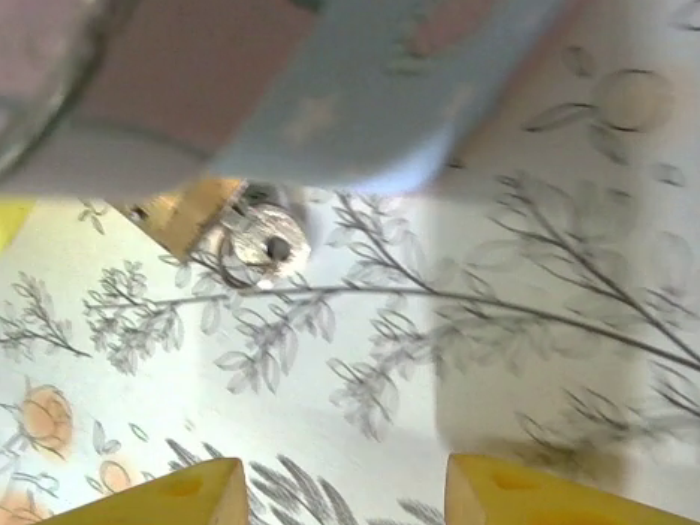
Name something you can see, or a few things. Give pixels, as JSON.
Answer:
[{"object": "padlock", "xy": [189, 211]}]

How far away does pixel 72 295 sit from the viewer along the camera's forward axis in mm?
137

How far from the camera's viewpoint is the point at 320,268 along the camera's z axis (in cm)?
10.7

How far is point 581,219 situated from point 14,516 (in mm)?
159

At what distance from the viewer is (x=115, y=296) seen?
131 mm

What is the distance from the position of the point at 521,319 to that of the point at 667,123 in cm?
3.5

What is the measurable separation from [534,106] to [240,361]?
72 mm

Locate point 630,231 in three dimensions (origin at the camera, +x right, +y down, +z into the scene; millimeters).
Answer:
(41, -5, 85)

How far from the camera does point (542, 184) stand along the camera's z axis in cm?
9.0

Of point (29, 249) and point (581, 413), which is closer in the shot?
point (581, 413)

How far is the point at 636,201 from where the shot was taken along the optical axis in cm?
8.4

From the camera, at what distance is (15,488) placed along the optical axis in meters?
0.15

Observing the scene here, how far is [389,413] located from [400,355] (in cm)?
1.1

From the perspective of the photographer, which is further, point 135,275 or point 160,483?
point 135,275

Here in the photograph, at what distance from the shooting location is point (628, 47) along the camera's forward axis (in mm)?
83

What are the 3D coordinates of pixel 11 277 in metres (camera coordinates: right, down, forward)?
(-0.087, 0.004, 0.147)

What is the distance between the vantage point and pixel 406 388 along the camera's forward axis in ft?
0.33

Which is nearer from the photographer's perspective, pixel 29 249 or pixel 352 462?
pixel 352 462
